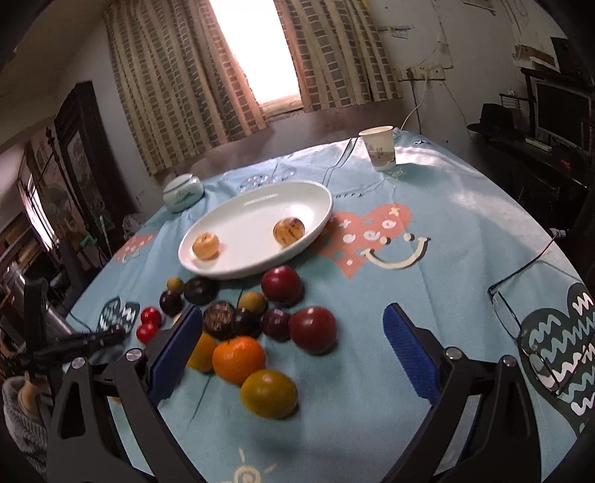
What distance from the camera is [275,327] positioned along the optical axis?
0.19 meters

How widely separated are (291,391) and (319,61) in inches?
43.60

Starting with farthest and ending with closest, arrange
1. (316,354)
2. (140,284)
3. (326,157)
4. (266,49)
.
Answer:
(266,49)
(326,157)
(140,284)
(316,354)

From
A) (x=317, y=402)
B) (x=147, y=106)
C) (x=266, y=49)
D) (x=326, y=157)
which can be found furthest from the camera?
(x=147, y=106)

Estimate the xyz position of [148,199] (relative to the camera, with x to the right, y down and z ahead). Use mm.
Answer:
(-1108, -330, 1456)

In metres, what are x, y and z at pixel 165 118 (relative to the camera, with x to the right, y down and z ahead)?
(-0.768, -0.741, 1.058)

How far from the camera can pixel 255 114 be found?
1020mm

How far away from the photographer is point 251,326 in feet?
0.66

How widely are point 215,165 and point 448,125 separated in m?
1.36

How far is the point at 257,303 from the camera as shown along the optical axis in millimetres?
224

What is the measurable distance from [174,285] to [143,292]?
0.312 feet

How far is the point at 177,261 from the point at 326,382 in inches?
13.47

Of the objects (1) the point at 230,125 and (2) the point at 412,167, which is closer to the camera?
(2) the point at 412,167

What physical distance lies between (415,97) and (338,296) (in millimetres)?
1168

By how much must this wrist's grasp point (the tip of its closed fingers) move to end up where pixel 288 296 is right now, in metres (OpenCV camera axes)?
(-0.007, 0.016, 0.089)

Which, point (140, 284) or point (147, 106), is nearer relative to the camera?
point (140, 284)

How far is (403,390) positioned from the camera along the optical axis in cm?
12.3

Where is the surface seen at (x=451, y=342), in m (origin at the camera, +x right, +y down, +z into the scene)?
(0.121, 0.077, 0.133)

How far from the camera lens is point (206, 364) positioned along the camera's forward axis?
0.17 m

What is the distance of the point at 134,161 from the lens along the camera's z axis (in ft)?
4.23

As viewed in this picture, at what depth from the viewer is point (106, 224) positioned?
1.37m

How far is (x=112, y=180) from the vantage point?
1271mm

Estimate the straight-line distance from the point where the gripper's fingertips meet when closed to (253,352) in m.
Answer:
0.07

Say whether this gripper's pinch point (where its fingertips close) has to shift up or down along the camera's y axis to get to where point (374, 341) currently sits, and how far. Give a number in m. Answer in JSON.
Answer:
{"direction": "down", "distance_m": 0.044}

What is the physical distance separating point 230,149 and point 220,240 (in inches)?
39.72

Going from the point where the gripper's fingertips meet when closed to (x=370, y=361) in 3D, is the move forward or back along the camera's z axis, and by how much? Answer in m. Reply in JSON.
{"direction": "forward", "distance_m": 0.023}

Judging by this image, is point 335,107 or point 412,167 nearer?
point 412,167
